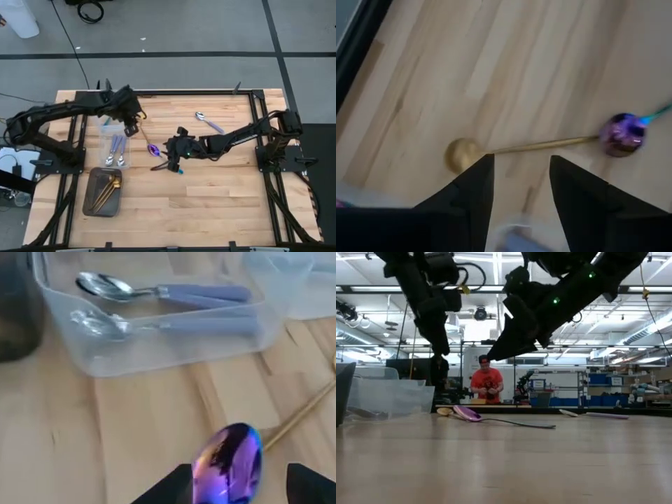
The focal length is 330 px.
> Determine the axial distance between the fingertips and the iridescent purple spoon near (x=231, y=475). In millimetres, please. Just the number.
77
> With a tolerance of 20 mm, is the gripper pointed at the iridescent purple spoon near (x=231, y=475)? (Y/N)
N
